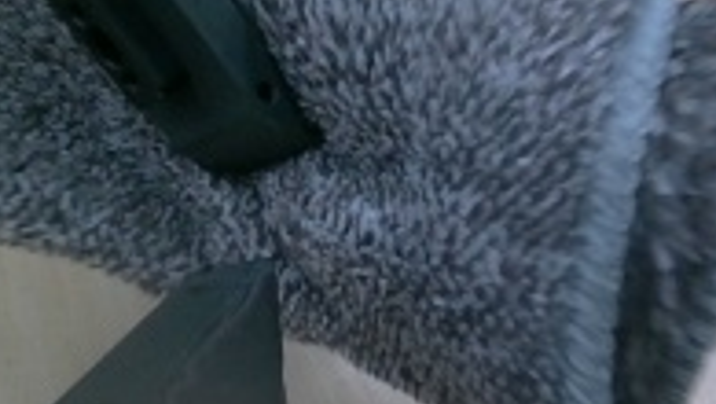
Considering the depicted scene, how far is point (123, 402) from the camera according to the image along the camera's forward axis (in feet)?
0.222

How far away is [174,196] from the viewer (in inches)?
5.08

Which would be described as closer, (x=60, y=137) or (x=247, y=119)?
(x=247, y=119)

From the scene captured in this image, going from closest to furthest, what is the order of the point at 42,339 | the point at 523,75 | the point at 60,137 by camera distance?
1. the point at 523,75
2. the point at 60,137
3. the point at 42,339

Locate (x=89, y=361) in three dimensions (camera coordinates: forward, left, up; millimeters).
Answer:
(227, 71, -44)

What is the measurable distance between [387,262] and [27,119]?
65 millimetres

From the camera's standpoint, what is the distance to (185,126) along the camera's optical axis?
0.117 meters

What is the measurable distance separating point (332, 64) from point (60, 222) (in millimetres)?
54

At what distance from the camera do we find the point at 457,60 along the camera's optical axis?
0.102m

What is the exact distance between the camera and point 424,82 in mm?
103

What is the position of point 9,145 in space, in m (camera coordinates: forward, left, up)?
(0.136, 0.053, 0.008)

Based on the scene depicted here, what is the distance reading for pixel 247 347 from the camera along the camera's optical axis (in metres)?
0.085

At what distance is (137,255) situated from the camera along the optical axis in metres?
0.133

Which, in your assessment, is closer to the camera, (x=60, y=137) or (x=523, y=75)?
(x=523, y=75)

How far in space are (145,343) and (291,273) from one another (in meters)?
0.040

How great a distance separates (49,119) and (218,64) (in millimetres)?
39

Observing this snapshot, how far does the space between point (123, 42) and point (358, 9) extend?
3.0 cm

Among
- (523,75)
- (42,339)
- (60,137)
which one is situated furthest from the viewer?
(42,339)

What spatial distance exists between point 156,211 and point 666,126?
0.078 metres

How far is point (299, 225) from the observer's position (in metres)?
0.115

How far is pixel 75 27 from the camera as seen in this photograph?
0.112 m

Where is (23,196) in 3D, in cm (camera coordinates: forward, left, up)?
(13.5, 5.1, 0.0)
